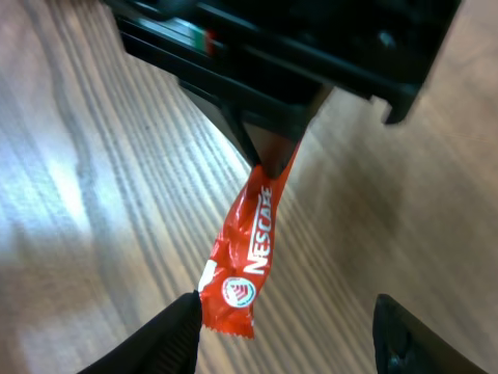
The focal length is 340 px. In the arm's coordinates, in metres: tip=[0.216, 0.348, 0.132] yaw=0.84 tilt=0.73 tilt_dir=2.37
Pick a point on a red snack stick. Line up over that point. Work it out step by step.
Red snack stick: at (234, 287)
Spot straight below the gripper: (279, 299)
Gap right in the picture ≈ -0.022 m
Gap up in the picture ≈ 0.007 m
Picture right, in the arm's axes = (cos(yaw), sin(yaw)) = (cos(0.84), sin(0.84)) = (0.667, 0.745)
Picture up, in the arm's axes = (-sin(yaw), cos(yaw)) = (-0.745, 0.667)
Move = gap right * picture right + gap up * picture up = -0.022 * (0.667, 0.745) + 0.007 * (-0.745, 0.667) = (-0.020, -0.012) m
Target = tip + move = (0.216, 0.348) + (-0.020, -0.012) = (0.196, 0.336) m
Length of the move = sqrt((-0.020)^2 + (-0.012)^2) = 0.023 m
Lined up already (within 0.02 m)? 0.023 >= 0.02, so no
